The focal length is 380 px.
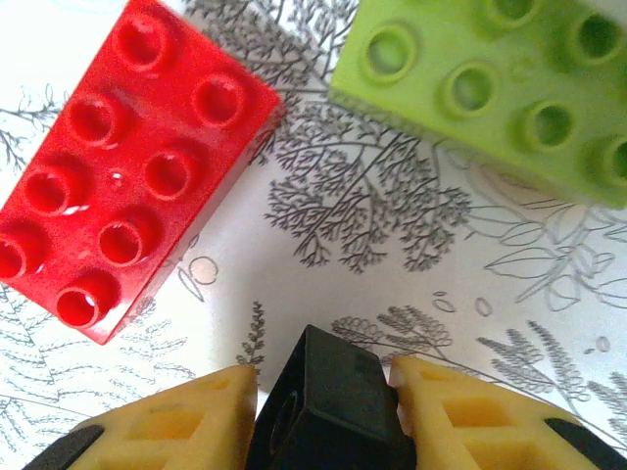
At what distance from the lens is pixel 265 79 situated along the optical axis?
0.287ft

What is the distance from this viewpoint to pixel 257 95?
2.74 inches

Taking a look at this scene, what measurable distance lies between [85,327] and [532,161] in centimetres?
9.4

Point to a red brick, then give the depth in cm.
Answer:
(118, 166), 7.2 cm

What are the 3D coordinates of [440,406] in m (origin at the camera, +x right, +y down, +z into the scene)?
(0.022, 0.031, 0.069)

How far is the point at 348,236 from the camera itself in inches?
3.72

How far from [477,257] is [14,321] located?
0.121m

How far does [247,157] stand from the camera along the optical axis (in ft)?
0.269

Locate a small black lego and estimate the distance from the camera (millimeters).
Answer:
[333,411], 68 millimeters

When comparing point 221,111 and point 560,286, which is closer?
point 221,111

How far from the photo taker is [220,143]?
7.2cm

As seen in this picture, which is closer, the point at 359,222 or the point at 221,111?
the point at 221,111

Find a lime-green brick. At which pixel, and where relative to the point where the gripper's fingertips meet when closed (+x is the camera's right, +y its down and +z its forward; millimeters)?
(490, 88), offset (30, -62, -26)

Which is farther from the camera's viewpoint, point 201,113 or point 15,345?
point 15,345

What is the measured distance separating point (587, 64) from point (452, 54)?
0.91 inches

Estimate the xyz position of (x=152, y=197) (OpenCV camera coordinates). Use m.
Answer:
(-0.031, -0.007, 0.073)

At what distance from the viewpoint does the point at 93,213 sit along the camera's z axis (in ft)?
0.242

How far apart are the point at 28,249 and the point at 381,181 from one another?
7.5 centimetres

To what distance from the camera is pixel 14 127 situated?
0.089 metres

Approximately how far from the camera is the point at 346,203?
3.66 inches
